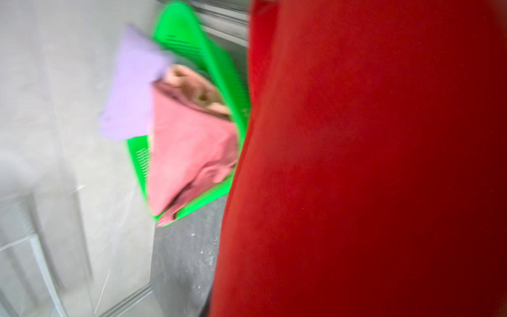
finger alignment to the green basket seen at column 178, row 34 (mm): 99 left / 125 up
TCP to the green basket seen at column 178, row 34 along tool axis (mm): 273
